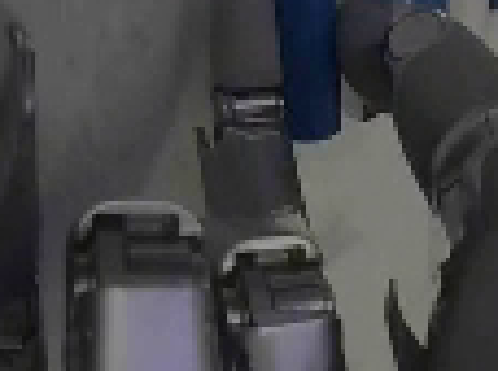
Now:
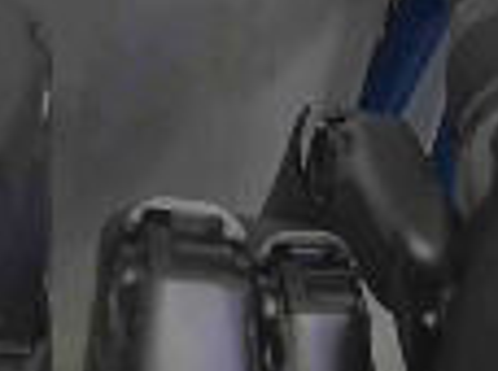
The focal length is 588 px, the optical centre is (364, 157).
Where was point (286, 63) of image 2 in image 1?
[155, 17]
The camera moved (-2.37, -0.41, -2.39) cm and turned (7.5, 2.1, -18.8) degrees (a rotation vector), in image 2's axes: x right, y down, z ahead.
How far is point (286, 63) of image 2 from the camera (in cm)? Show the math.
Match in image 1: (155, 17)
Lens distortion: too large to triangulate
Depth ~ 15.3 cm
